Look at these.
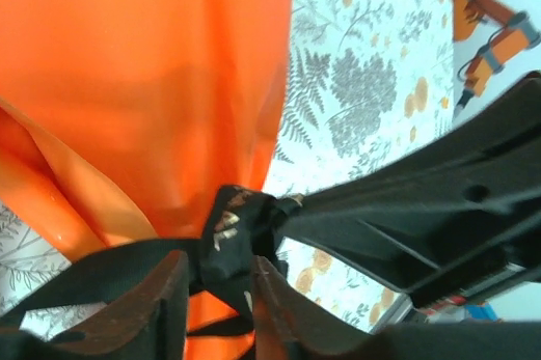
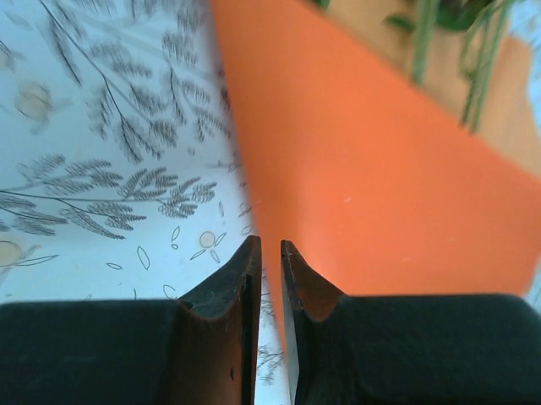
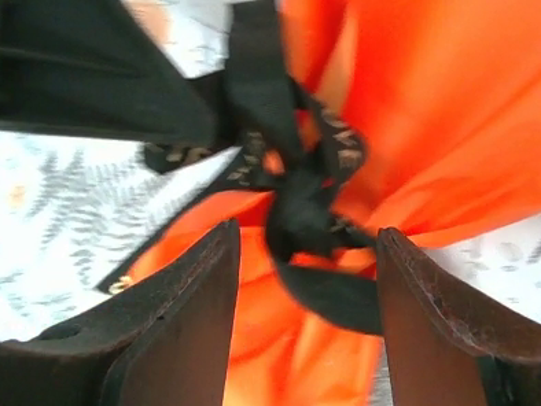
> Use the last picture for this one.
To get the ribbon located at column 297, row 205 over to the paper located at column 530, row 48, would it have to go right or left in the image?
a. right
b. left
a. right
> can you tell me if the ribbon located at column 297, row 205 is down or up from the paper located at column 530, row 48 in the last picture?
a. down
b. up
a. down
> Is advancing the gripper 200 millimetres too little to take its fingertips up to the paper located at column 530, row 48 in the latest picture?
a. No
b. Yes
a. No
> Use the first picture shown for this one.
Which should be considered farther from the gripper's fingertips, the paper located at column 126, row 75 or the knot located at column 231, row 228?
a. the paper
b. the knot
a. the paper
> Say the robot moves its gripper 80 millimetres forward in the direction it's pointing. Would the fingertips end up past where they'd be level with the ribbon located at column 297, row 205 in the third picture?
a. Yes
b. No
a. Yes
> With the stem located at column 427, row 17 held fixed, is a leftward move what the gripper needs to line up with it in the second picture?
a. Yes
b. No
b. No
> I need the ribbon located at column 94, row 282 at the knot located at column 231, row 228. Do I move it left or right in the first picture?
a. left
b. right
b. right
